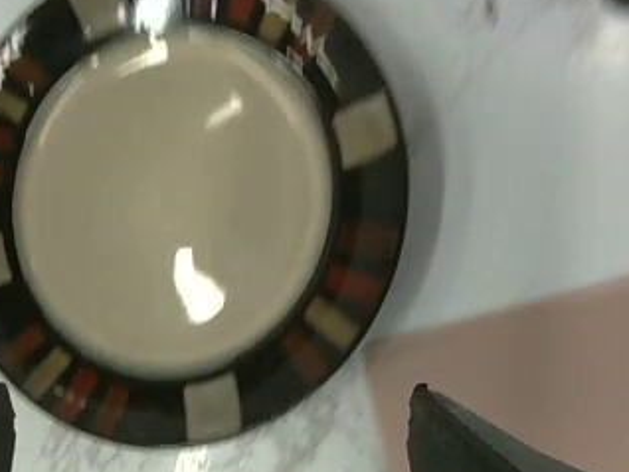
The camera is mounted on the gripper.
The distance between the lens and the spot at x=398, y=194 is 0.316 metres.
In camera coordinates, the spot at x=266, y=427 has a depth of 0.345 metres.
The spot at x=331, y=151 appears at a camera distance of 0.335 metres.
The distance from the camera to the spot at x=8, y=224 is 0.367 metres.
Going straight from the spot at x=398, y=194 to the spot at x=357, y=133 covers 0.033 metres.
The depth of the spot at x=175, y=127 is 0.358 metres.
The spot at x=357, y=133 appears at a camera distance of 0.328 metres.
